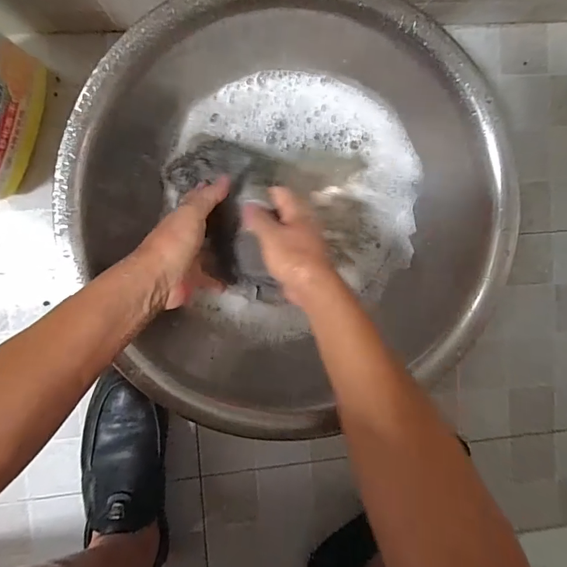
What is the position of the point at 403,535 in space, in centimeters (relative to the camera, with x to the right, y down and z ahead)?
(8.4, 17.2, 32.4)

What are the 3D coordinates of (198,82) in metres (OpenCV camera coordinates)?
(-0.106, -0.253, 0.467)

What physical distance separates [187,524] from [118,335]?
1.363ft

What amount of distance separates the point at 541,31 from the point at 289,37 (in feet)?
1.188

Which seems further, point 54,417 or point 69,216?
point 69,216

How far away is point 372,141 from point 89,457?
0.531 metres

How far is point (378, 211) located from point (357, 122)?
121 millimetres

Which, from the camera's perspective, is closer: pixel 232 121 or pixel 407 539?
pixel 407 539

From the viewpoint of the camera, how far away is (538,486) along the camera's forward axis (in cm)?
67.2

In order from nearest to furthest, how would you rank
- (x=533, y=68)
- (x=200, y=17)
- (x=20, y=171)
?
(x=200, y=17) < (x=20, y=171) < (x=533, y=68)

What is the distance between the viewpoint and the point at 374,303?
1.885 ft

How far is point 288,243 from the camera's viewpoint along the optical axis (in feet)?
1.314

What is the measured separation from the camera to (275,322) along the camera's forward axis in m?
0.562

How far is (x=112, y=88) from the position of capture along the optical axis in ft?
1.184

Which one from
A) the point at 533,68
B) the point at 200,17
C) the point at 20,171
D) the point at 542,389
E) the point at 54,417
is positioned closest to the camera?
the point at 54,417

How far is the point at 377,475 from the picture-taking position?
0.337 m

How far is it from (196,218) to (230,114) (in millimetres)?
201

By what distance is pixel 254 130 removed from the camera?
0.504m

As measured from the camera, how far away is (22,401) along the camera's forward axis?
29.4 cm

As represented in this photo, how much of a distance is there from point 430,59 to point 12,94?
436 mm

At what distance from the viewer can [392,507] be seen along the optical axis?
330 mm

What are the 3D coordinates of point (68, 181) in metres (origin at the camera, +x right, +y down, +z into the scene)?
(-0.203, -0.099, 0.367)
